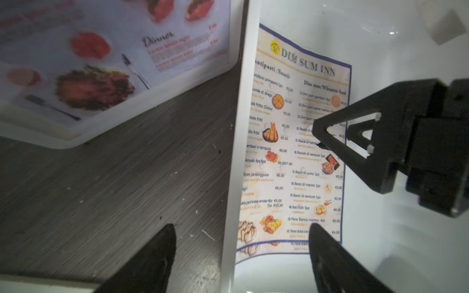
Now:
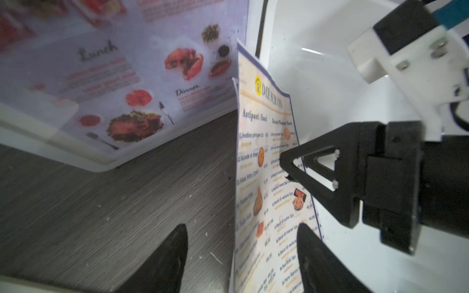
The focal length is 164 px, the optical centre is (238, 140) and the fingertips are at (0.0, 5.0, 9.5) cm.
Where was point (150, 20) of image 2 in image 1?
out of view
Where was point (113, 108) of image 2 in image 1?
[55, 59]
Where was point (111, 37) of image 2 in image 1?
out of view
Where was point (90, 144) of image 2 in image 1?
[37, 113]
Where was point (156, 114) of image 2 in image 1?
[122, 72]
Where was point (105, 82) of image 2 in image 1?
[28, 14]
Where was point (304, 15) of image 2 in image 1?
out of view
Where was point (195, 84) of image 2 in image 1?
[167, 30]
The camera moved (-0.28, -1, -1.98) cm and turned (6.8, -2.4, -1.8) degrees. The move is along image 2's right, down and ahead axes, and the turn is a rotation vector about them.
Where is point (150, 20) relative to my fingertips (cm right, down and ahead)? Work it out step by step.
Same point in image 1: out of view, so can't triangulate
Estimated depth ≈ 8.0 cm
Right of the camera ≈ -4.4 cm
Down from the camera ≈ -5.5 cm
Offset = (right, down, depth) - fingertips = (-4.4, -5.5, 8.0) - (0.0, 5.0, 9.5) = (-4.4, -10.5, -1.5) cm
Between the fingers? no
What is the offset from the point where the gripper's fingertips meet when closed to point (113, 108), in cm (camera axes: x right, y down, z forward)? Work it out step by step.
Same point in image 1: (55, 59)
Lens distortion: small
Corrected for the turn = (55, 59) rotated by (-6.8, 2.4, 1.8) degrees = (80, 80)
Shift in x = 80 - 113 = -33 px
Pixels from centre = 80 - 238 = -158 px
Depth = (focal length × move right - pixels from centre × move ahead) / shift = (164 × (-0.28) - (-158) × (-1.98)) / (-33) = (-45.92 - 312.84) / (-33) = -358.76 / (-33) = 10.9 cm
Right of the camera = (x - centre x) × depth / focal length = (113 - 238) × 10.9 / 164 = -8.3 cm
Down from the camera = (y - centre y) × depth / focal length = (108 - 140) × 10.9 / 164 = -2.1 cm
Offset = (right, down, depth) - fingertips = (-8.3, -2.1, 10.9) - (0.0, 5.0, 9.5) = (-8.3, -7.1, 1.4) cm
Between the fingers? no
